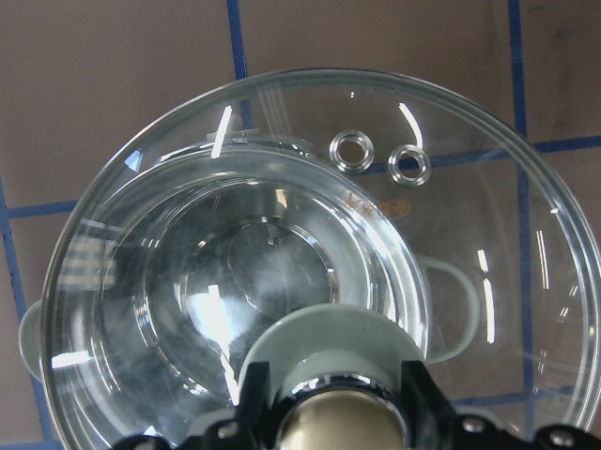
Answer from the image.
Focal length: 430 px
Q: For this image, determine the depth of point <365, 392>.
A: 5.1 inches
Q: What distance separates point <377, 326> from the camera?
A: 6.0 inches
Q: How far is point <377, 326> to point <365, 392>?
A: 1.1 inches
